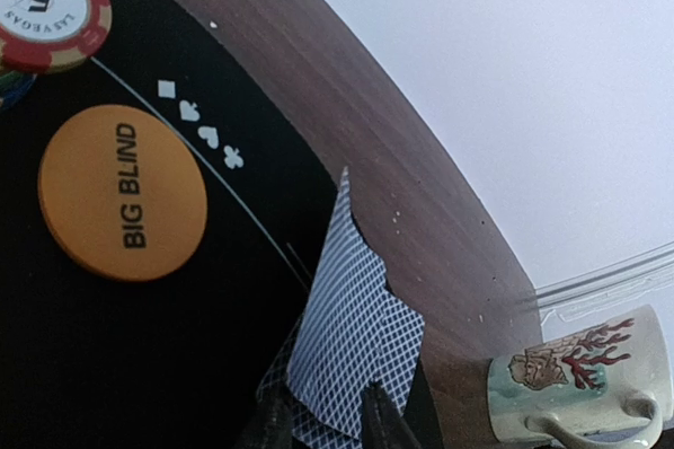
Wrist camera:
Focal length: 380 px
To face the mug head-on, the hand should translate 18.1 centimetres to the right and 9.9 centimetres down.
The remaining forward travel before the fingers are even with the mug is 6.6 centimetres.
